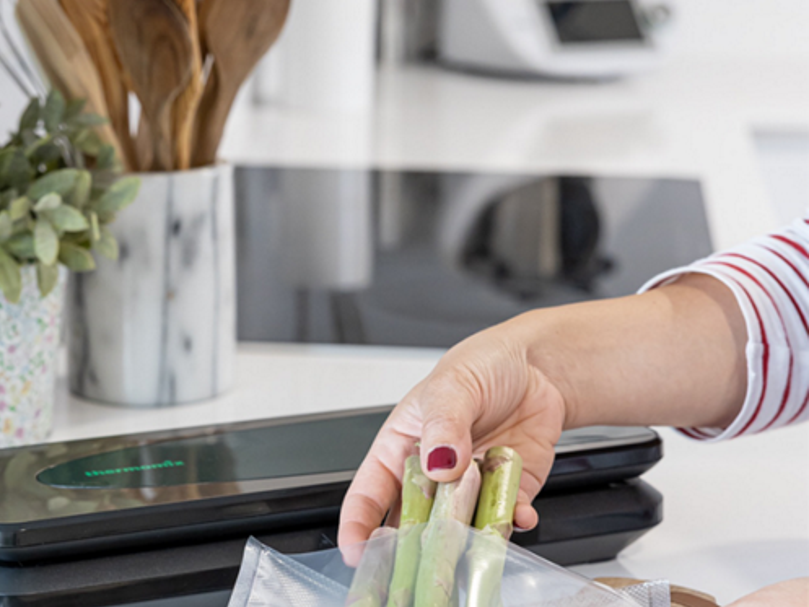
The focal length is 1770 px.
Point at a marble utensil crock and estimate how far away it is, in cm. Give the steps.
Pixel: (161, 296)
Opposite edges: (126, 404), (204, 168)
Size in pixels = √((204 − 126)² + (404 − 168)²) = 249 px
Real size ≈ 16.0 cm
Depth = focal length × real size / size in pixels = 1770 × 16.0 / 249 = 113.7 cm
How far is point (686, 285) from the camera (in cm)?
102.9
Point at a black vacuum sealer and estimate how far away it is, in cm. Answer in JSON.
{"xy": [204, 513], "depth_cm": 87.0}
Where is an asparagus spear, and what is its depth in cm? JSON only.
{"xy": [481, 601], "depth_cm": 76.2}
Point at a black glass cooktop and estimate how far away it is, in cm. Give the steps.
Pixel: (445, 249)
Opposite edges: (240, 262), (705, 230)
Size in pixels = √((705 − 240)² + (262 − 230)²) = 466 px
Real size ≈ 43.2 cm
Depth = focal length × real size / size in pixels = 1770 × 43.2 / 466 = 164.1 cm
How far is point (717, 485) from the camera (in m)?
1.069
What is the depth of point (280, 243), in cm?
165.3
